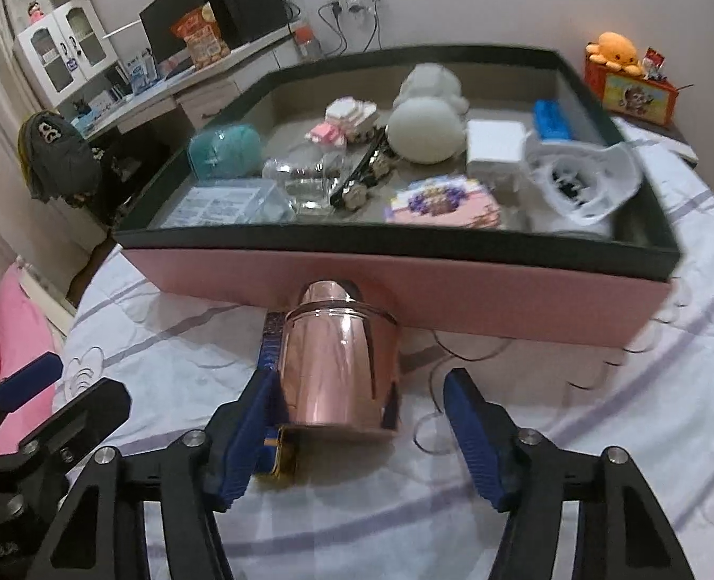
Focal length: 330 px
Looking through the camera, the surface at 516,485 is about 0.060 m away.
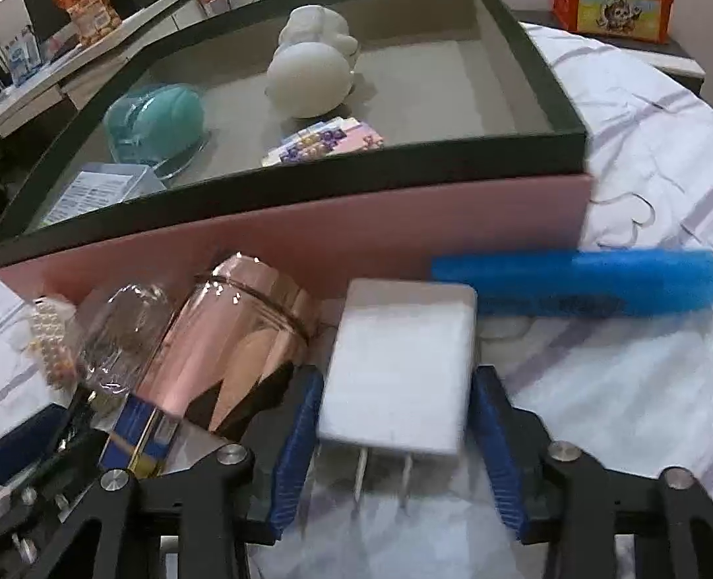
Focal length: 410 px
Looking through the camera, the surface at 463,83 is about 0.209 m away.
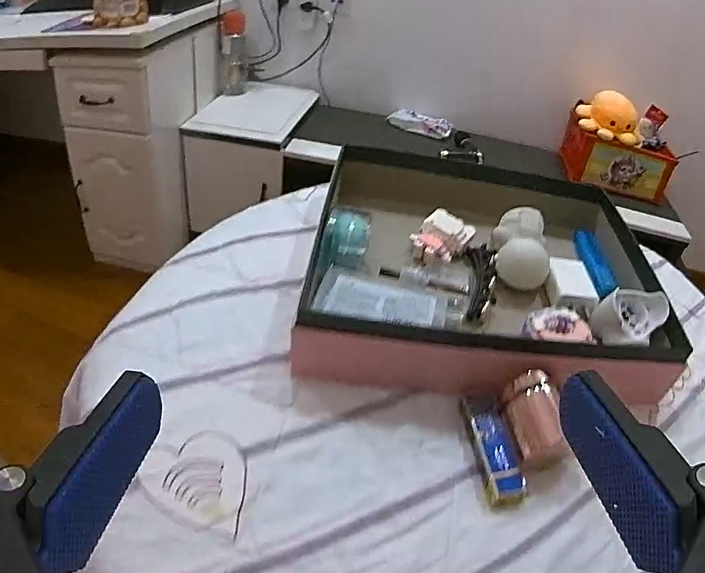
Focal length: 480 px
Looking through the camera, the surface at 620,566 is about 0.221 m away.
